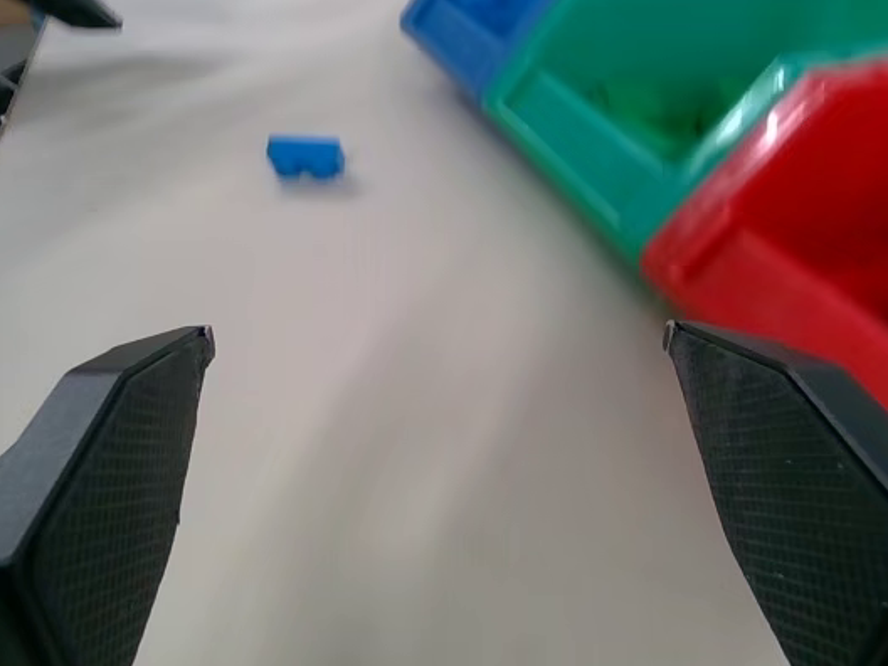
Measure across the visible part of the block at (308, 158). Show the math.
Physical size ≈ 3.3 cm
Endpoints: (268, 158), (343, 158)
Size in pixels = 343 - 268 = 75 px
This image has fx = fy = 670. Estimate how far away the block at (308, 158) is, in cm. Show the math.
Distance from the camera = focal length × physical size / size in pixels = 670 × 3.3 / 75 = 29.5 cm
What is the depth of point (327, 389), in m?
0.193
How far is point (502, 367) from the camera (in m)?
0.193
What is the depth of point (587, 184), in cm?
22.2
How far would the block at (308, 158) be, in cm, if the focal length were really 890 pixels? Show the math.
Distance from the camera = focal length × physical size / size in pixels = 890 × 3.3 / 75 = 39.2 cm
